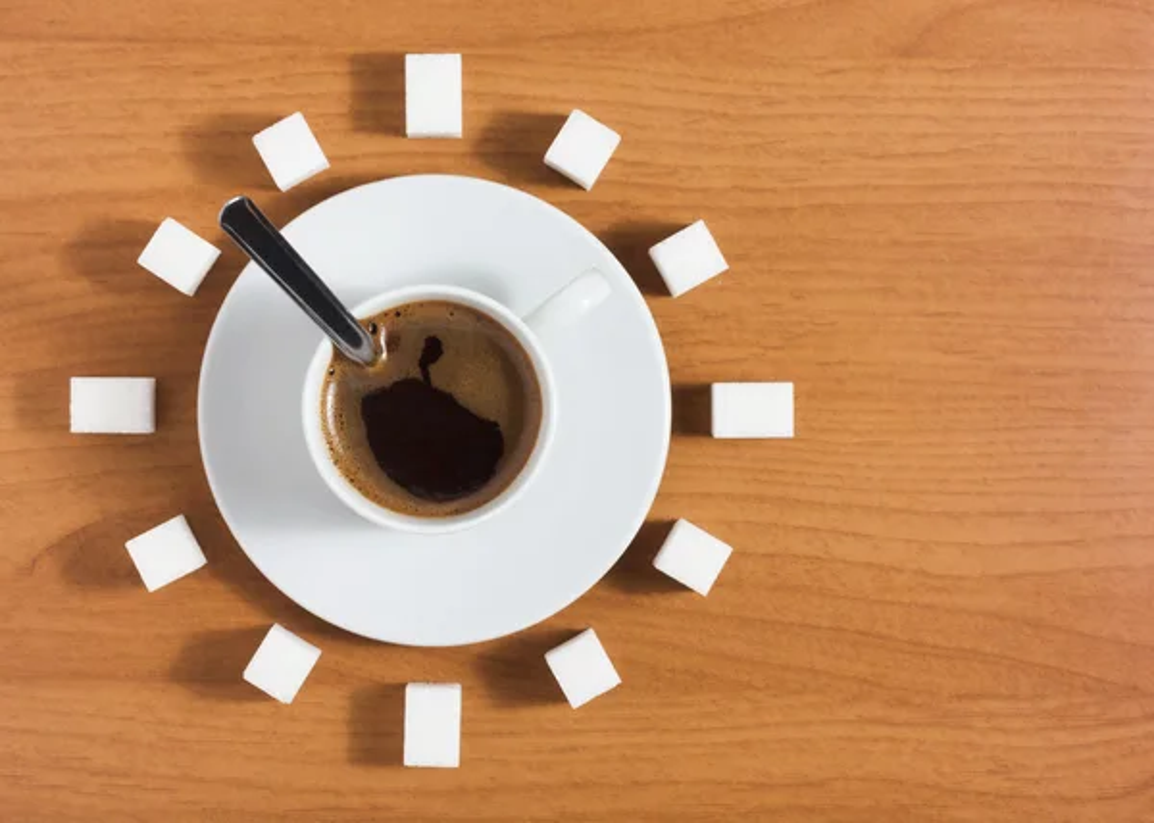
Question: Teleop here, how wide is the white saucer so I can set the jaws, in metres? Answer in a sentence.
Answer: Edge to edge, the white saucer spans 0.135 meters.

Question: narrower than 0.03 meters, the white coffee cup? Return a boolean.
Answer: False

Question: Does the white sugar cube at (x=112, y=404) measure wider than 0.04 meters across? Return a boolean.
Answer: False

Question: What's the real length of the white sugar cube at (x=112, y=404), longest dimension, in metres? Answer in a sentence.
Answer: The real-world length of the white sugar cube at (x=112, y=404) comes to approximately 0.025 meters.

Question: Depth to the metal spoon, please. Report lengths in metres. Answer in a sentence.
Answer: The picture puts the metal spoon at a depth of 0.407 meters.

